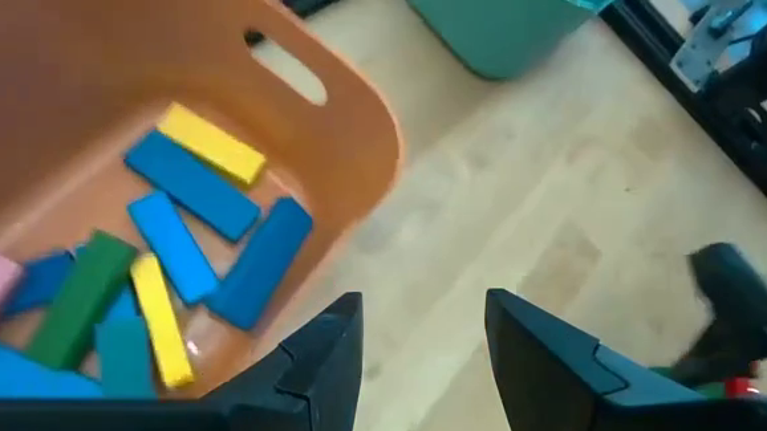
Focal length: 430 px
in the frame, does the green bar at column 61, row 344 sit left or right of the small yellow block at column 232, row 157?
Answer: left
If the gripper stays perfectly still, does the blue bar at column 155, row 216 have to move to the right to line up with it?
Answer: yes
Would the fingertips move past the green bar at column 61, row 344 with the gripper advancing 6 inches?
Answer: yes
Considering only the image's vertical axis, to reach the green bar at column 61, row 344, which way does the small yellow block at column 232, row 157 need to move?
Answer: down
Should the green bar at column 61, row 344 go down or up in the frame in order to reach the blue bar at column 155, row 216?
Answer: up
